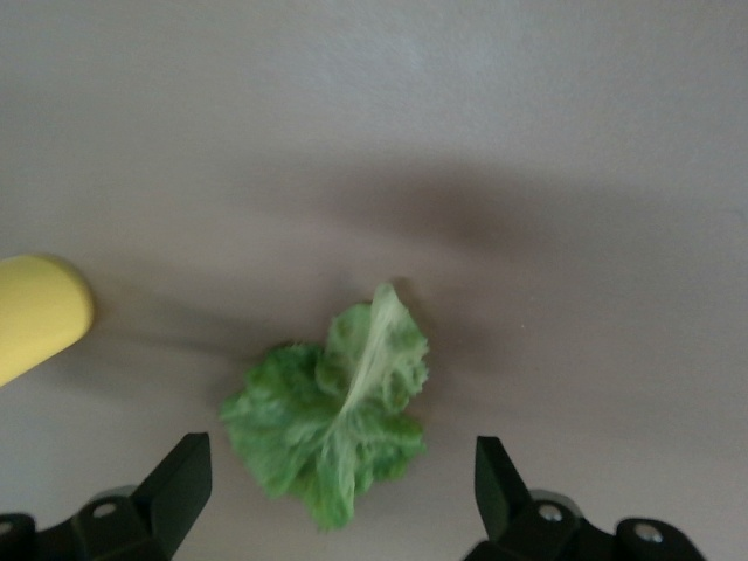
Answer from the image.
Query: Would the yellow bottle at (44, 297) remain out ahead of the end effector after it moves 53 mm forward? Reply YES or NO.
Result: YES
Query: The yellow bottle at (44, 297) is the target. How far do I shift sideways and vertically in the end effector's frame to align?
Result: 17.7 cm to the left; 4.0 cm up
